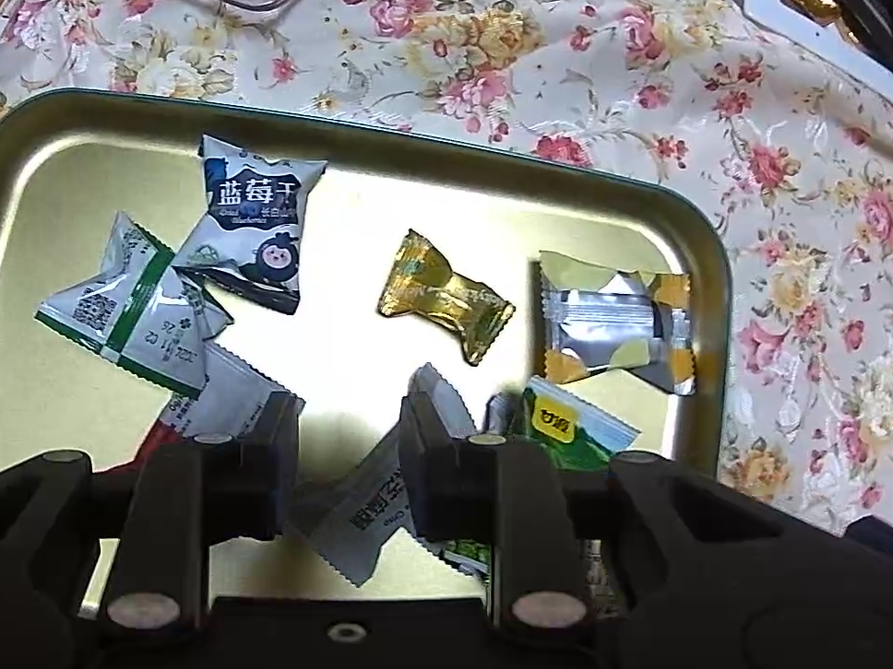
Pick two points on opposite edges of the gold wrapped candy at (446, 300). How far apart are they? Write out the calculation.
Real size ≈ 4.8 cm
Edge pixels: (391, 269), (501, 331)
Size in pixels = √((501 − 391)² + (331 − 269)²) = 126 px
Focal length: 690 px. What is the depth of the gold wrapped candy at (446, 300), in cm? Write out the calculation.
Depth = focal length × real size ÷ size in pixels = 690 × 4.8 ÷ 126 = 26.3 cm
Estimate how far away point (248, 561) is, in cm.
23.7
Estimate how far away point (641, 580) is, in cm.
7.1
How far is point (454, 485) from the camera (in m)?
0.099
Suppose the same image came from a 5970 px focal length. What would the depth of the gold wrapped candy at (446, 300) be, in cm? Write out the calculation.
Depth = focal length × real size ÷ size in pixels = 5970 × 4.8 ÷ 126 = 227.4 cm
